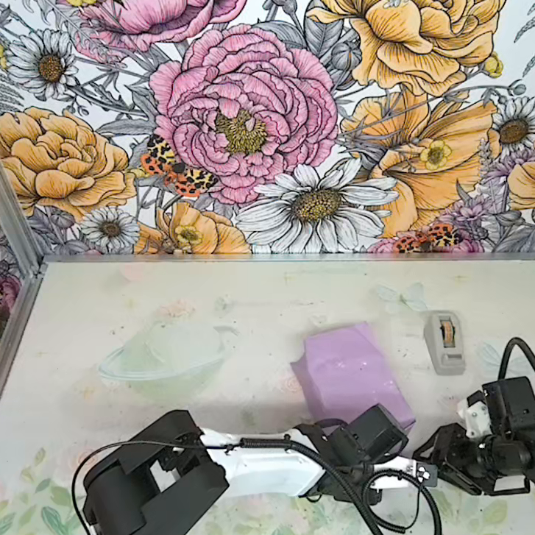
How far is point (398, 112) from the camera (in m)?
1.029
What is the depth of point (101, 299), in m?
1.180
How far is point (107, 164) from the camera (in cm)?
111.0
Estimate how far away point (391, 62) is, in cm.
96.4
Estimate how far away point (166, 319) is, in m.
1.137
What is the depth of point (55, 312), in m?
1.156
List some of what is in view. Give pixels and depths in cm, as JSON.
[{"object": "white tape dispenser", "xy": [441, 332], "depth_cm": 106.1}]
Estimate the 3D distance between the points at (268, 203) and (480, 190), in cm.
44.4
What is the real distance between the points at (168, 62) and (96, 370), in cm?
56.7
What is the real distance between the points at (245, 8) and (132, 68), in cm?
22.0
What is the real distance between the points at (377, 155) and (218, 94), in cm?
32.9
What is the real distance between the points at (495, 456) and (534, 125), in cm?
64.8
